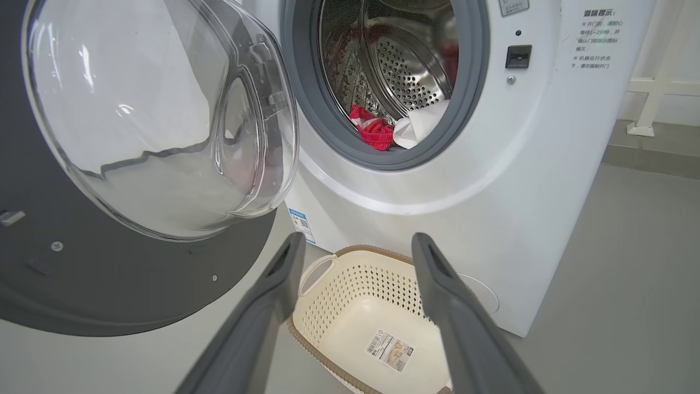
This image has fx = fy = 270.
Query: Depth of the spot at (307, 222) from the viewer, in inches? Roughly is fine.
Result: around 29 inches
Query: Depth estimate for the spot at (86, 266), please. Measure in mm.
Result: around 209 millimeters
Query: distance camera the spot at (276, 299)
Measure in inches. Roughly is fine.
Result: around 3 inches
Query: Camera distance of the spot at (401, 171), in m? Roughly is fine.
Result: around 0.46 meters
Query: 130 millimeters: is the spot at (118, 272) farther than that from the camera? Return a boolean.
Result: true
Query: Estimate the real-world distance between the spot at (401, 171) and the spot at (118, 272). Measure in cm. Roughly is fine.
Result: around 40 centimeters
